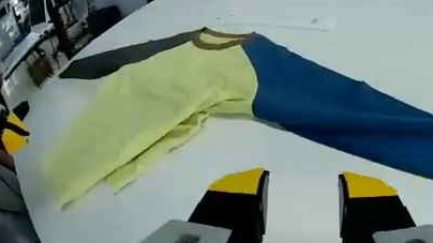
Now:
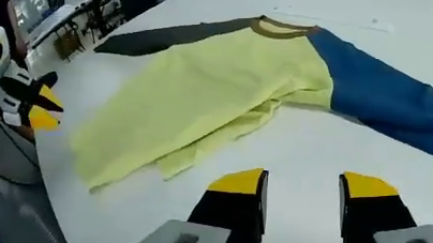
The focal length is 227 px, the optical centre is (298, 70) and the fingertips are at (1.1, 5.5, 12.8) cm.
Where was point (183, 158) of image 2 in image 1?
[127, 173]
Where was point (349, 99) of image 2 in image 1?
[274, 105]
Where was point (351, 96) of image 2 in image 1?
[275, 102]
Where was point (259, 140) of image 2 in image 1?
[189, 152]
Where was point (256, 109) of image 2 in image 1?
[185, 122]
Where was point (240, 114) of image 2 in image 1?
[171, 128]
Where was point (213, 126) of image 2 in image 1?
[150, 141]
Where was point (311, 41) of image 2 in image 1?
[245, 49]
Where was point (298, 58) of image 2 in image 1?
[230, 68]
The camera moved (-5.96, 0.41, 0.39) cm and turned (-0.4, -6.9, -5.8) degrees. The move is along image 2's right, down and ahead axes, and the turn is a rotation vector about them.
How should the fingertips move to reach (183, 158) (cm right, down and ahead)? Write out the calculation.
Same point in image 1: (127, 173)
Lens distortion: too large to triangulate
Estimated depth ≈ 19.8 cm
Right of the camera ≈ -11.8 cm
Down from the camera ≈ 9.1 cm
Offset = (right, down, depth) - fingertips = (-11.8, 9.1, 19.8) - (1.1, 5.5, 12.8) = (-12.9, 3.6, 7.0) cm
Between the fingers? no
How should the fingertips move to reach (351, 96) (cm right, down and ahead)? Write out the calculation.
Same point in image 1: (275, 102)
Lens distortion: small
Without the rotation = (275, 102) rotated by (0.4, 6.9, 5.8) degrees = (299, 99)
Shift in x = 299 - 351 = -52 px
Pixels from centre = 299 - 298 = 1 px
Depth = (focal length * move right - pixels from centre * move ahead) / shift = (227 * (-5.96) - 1 * 0.39) / (-52) = (-1352.92 - 0.39) / (-52) = -1353.31 / (-52) = 26.0 cm
Right of the camera ≈ 6.2 cm
Down from the camera ≈ 3.1 cm
Offset = (right, down, depth) - fingertips = (6.2, 3.1, 26.0) - (1.1, 5.5, 12.8) = (5.1, -2.4, 13.2) cm
Between the fingers? no
